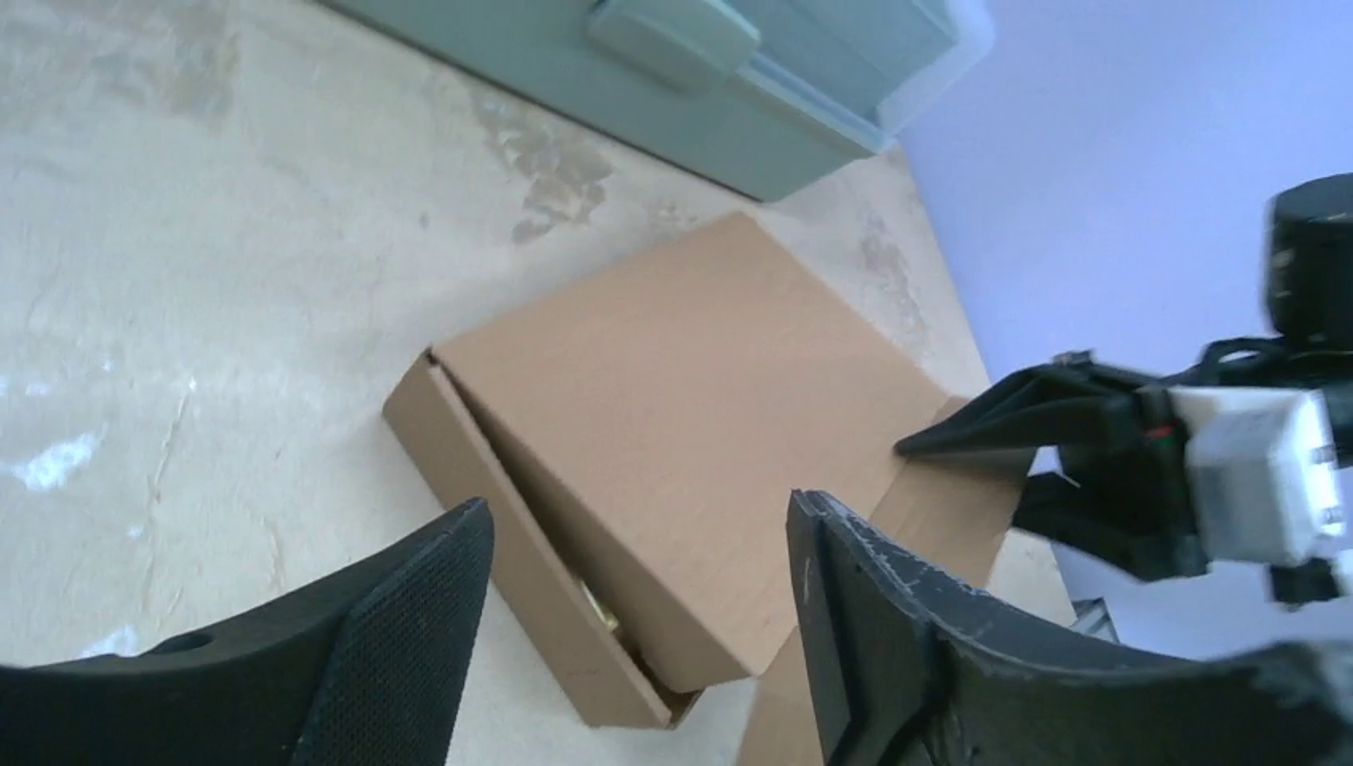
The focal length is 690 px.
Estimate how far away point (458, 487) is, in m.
0.30
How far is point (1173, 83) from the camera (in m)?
0.69
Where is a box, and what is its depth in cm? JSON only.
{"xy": [688, 390], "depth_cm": 33.9}
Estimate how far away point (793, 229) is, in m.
0.61
